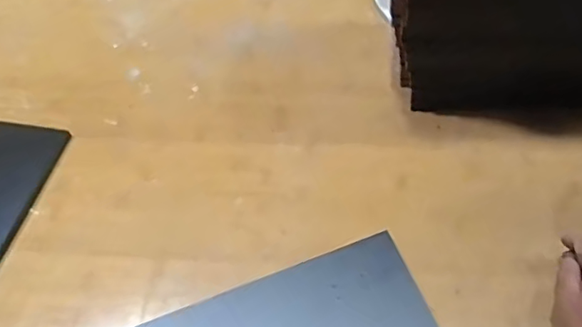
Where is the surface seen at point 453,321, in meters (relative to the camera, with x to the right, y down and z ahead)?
(0.167, 0.163, 0.552)

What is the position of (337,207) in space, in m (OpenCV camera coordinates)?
(0.054, 0.051, 0.634)

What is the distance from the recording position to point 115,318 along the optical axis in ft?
1.975

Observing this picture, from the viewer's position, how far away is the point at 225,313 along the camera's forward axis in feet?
1.928

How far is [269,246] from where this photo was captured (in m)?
0.628

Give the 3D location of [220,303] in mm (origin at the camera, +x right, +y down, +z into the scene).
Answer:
(-73, 150, 597)

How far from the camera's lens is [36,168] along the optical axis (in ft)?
2.401

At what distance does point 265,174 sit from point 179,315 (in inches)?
7.48

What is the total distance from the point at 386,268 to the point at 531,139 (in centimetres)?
24.9

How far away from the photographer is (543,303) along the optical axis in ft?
1.791

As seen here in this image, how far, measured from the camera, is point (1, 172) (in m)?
0.730

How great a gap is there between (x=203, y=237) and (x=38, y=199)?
22.0cm

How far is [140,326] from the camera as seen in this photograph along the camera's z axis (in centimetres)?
59.3

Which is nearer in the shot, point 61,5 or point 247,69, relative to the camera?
point 247,69

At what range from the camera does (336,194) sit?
642mm

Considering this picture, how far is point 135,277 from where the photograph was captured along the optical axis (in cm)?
62.7

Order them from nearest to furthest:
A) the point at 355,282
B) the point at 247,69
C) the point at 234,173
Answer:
the point at 355,282, the point at 234,173, the point at 247,69

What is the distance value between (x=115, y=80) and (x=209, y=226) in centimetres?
28.2

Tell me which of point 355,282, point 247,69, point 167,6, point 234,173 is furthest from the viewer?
point 167,6

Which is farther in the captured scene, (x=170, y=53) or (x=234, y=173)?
(x=170, y=53)

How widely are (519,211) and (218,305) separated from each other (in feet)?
1.143

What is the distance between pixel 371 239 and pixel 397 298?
76 mm

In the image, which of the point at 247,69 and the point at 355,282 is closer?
the point at 355,282
